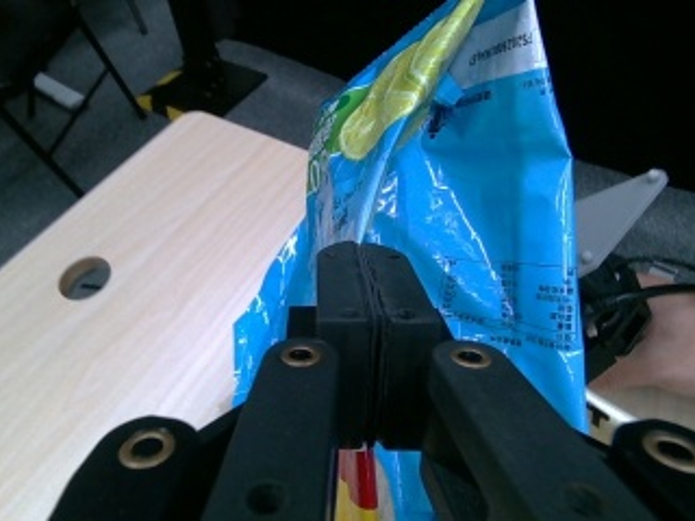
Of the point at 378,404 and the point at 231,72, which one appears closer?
the point at 378,404

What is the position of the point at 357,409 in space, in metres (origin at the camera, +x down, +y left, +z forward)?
(0.027, -0.002, 0.084)

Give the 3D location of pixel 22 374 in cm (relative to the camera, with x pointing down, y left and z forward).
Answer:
(9.5, 26.9, 37.1)

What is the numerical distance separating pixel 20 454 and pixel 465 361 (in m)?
0.390

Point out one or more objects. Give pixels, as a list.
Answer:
- foil (468, 218)

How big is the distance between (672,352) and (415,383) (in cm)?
28.6

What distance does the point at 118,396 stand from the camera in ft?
1.182

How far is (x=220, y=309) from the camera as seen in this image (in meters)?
0.407

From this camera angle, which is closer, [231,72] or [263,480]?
[263,480]

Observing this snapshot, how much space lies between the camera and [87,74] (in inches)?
67.17

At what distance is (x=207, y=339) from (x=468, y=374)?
0.350 meters

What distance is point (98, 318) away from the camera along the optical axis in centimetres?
40.1

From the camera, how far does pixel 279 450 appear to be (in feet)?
0.176

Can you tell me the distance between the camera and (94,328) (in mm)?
396

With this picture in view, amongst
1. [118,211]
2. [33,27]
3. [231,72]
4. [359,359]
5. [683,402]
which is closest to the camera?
[359,359]

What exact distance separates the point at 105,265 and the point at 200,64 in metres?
1.248

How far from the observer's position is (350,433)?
0.085m

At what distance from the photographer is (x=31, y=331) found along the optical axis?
39.4 cm
